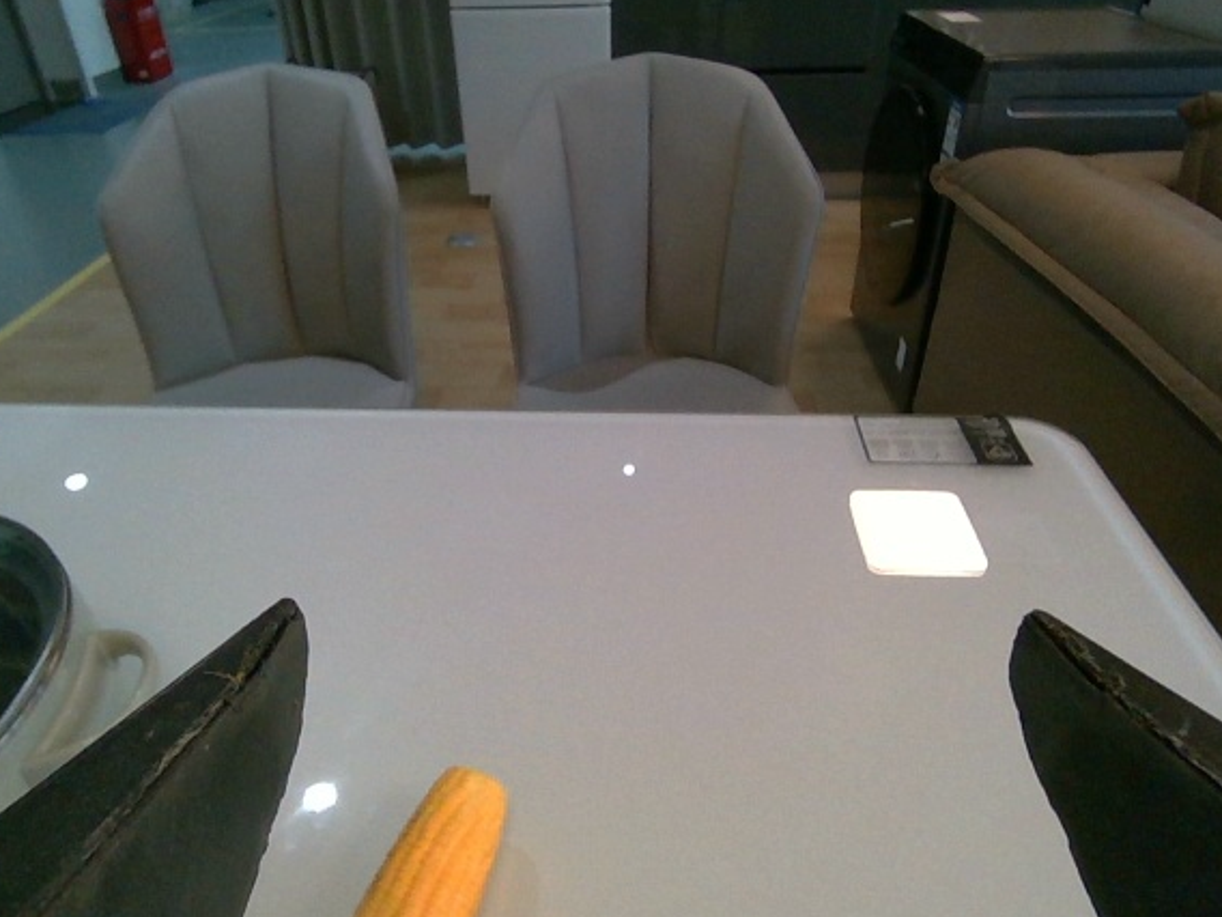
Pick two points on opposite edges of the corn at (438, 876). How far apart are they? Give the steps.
True size ≈ 4.5 cm
Edges: (390, 850), (481, 900)
Size in pixels = sqrt((481 - 390)^2 + (900 - 850)^2) = 104 px
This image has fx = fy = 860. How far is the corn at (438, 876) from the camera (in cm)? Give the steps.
Depth = focal length * true size / size in pixels = 860 * 4.5 / 104 = 37.2 cm
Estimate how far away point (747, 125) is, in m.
1.155
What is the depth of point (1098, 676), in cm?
8.5
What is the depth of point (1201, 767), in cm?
7.3
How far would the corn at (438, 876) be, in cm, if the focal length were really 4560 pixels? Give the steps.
Depth = focal length * true size / size in pixels = 4560 * 4.5 / 104 = 197.3 cm
